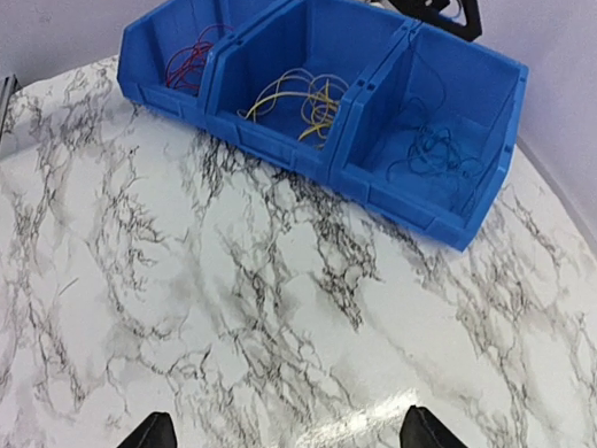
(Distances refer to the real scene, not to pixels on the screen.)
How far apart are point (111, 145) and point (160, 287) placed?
220mm

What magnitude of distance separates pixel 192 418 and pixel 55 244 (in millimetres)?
247

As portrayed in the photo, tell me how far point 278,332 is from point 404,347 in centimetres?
11.5

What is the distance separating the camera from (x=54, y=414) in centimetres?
28.9

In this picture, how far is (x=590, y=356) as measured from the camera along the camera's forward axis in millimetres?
328

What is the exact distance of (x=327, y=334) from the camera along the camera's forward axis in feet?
1.129

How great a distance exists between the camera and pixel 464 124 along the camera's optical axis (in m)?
0.491

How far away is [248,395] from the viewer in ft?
1.027

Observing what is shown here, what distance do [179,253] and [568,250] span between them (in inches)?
17.39

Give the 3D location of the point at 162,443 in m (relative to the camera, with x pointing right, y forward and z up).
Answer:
(-0.033, 0.083, -0.054)

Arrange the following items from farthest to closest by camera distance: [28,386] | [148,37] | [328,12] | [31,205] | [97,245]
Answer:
[328,12] → [148,37] → [31,205] → [97,245] → [28,386]

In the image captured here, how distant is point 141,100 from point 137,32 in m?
0.089

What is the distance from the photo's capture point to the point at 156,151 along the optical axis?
1.502 feet

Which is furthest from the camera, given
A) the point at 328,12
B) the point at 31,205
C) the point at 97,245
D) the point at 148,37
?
the point at 328,12

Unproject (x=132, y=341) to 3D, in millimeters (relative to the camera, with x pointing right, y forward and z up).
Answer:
(-153, 332, -108)

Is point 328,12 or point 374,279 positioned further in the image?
point 328,12

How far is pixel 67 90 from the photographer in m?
0.533

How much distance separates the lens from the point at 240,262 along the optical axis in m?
0.381

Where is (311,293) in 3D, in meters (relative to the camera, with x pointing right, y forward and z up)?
(0.012, 0.365, -0.065)

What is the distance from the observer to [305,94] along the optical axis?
0.505 m

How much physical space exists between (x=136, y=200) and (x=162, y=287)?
0.378 ft

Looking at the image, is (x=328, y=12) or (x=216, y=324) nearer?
(x=216, y=324)
